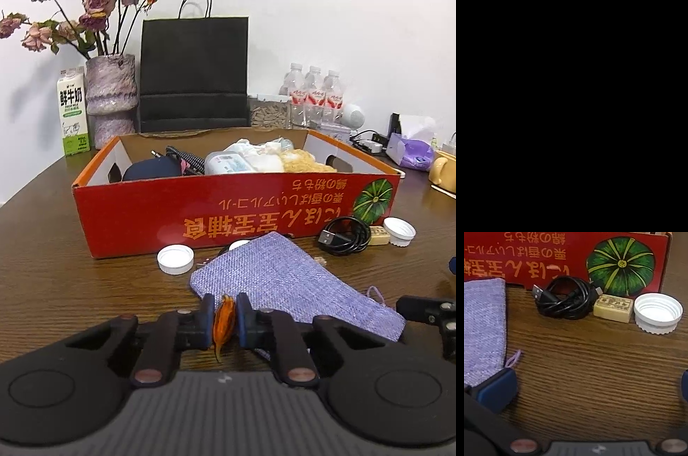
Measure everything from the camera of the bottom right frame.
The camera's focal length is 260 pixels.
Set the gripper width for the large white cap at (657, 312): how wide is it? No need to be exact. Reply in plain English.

Just about 4 cm.

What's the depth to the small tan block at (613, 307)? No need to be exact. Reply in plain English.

It's 22 cm away.

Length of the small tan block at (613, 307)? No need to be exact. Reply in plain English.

3 cm, roughly.

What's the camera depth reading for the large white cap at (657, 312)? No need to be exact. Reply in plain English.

Estimated at 21 cm.

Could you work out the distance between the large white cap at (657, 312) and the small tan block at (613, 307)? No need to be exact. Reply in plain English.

~4 cm

